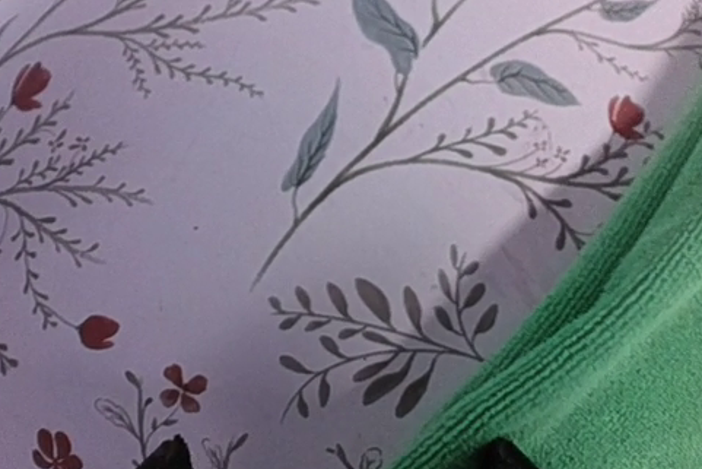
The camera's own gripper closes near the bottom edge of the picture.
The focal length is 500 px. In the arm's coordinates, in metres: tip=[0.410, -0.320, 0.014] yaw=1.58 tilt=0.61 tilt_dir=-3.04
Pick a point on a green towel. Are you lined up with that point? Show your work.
Green towel: at (650, 386)
Spot straight below the gripper: (340, 451)
Offset right in the image ≈ 0.066 m
Offset up in the image ≈ 0.014 m
Image right, in the arm's axes = (cos(yaw), sin(yaw)) = (cos(1.58), sin(1.58)) = (-0.009, 1.000)
Image up, in the arm's axes = (-sin(yaw), cos(yaw)) = (-1.000, -0.009)
Move = offset right × image right + offset up × image up = 0.066 × (-0.009, 1.000) + 0.014 × (-1.000, -0.009) = (-0.015, 0.066) m
Target = tip + move = (0.410, -0.320) + (-0.015, 0.066) = (0.395, -0.254) m
Distance to move = √((-0.015)² + 0.066²) = 0.068 m
Lined up (within 0.02 m)? 0.068 ≥ 0.02, so no
